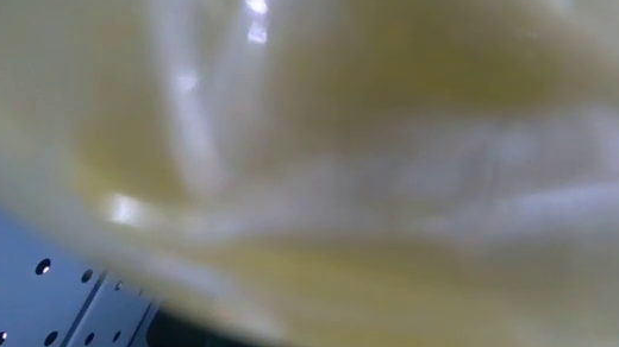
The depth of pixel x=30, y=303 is 13.3 centimetres.
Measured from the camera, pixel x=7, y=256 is 12.0 centimetres away.
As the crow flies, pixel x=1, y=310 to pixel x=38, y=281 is 1.3 centimetres.
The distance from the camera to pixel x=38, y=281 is 13.3 centimetres.
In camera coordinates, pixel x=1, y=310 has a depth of 12.4 centimetres.
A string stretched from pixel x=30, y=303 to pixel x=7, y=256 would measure 2.3 centimetres.
